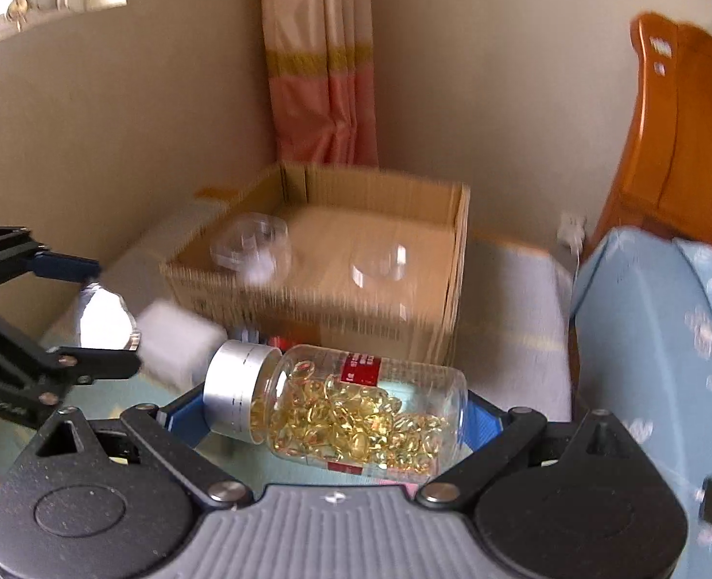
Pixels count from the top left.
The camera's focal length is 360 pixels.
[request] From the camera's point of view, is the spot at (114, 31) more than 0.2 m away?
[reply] yes
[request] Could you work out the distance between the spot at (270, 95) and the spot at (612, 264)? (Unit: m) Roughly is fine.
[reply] around 0.91 m
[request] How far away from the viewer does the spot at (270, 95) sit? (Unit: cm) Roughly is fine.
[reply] around 73 cm
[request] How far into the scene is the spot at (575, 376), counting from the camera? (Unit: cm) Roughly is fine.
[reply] around 77 cm
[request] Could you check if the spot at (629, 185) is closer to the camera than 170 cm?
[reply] yes
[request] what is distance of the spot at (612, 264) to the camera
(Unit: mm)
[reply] around 734 mm
